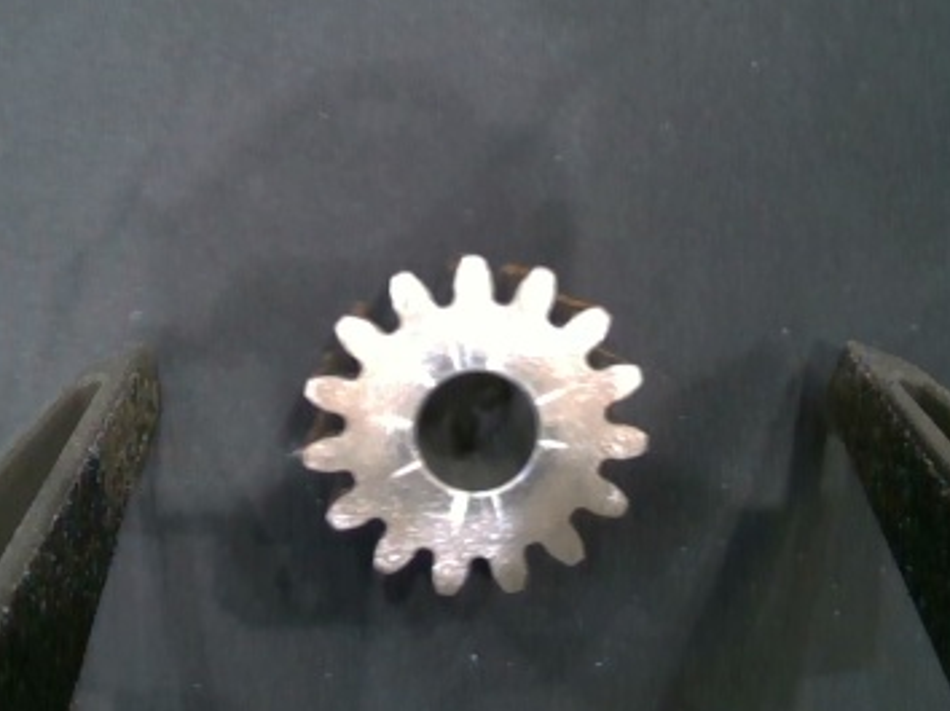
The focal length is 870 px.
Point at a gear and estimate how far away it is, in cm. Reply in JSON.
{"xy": [487, 339], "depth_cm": 10.5}
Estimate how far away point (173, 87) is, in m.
0.121
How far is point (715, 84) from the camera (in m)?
0.122
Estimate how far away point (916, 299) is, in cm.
12.9
